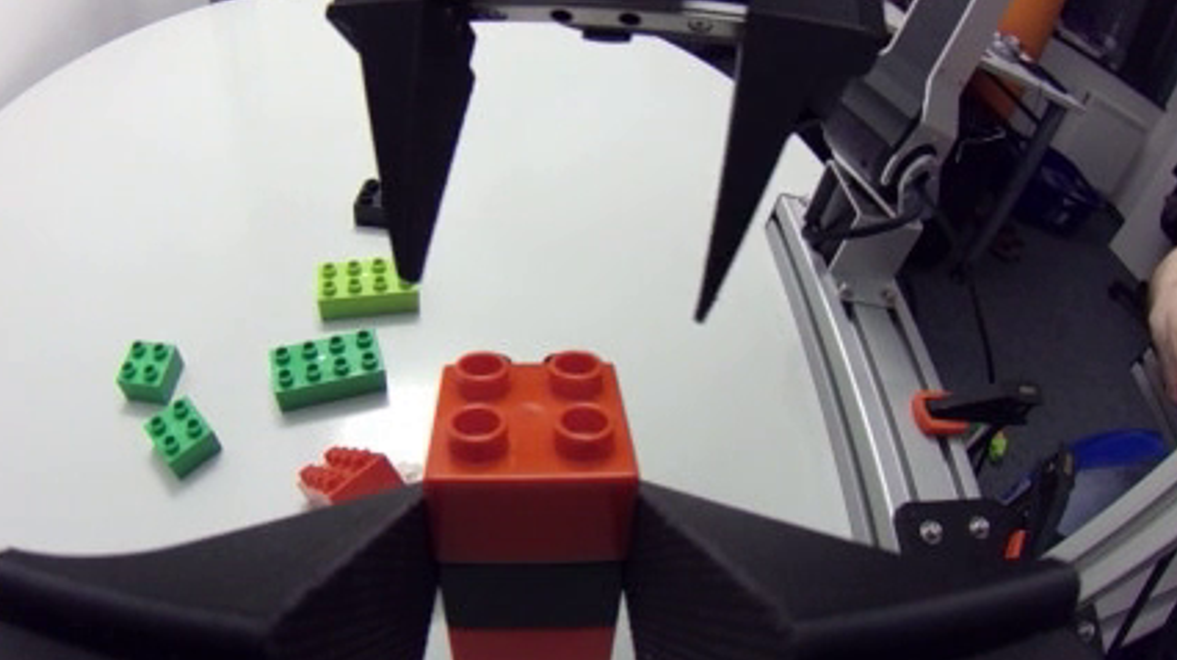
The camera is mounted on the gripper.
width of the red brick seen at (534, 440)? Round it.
3 centimetres.
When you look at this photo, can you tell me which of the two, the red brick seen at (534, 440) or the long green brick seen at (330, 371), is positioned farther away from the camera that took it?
The long green brick.
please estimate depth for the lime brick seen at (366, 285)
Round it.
38 centimetres.
